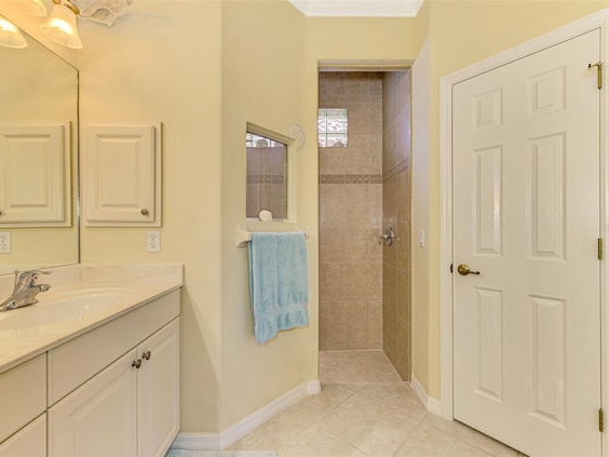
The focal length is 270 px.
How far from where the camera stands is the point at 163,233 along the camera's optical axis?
4.87 feet

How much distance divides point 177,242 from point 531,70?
2.07 meters

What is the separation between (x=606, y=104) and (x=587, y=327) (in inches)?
39.5

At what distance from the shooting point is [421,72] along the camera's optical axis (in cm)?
192

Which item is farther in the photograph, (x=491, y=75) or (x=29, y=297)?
(x=491, y=75)

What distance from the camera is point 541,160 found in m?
1.42

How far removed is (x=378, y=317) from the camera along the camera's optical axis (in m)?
2.84

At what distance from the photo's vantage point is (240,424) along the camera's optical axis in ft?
5.12

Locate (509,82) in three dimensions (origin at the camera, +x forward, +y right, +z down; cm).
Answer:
(151, 110, -79)

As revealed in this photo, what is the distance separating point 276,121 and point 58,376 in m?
1.61

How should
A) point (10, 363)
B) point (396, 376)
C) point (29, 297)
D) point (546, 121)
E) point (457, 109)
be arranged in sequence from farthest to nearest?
point (396, 376) > point (457, 109) > point (546, 121) > point (29, 297) > point (10, 363)

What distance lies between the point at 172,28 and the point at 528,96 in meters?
1.94

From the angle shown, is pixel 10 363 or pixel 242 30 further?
pixel 242 30

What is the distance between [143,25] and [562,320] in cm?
266

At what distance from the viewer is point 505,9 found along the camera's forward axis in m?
1.52

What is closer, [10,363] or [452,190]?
[10,363]

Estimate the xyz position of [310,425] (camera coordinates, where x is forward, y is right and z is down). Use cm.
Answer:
(166, 3, 119)

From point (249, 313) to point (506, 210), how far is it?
61.6 inches

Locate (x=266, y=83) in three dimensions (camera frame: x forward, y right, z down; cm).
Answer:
(172, -25, -92)

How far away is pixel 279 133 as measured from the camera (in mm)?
1803

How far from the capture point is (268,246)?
1.63 meters

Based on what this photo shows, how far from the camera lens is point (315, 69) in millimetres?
1975

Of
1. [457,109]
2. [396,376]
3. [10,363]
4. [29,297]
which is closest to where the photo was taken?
[10,363]
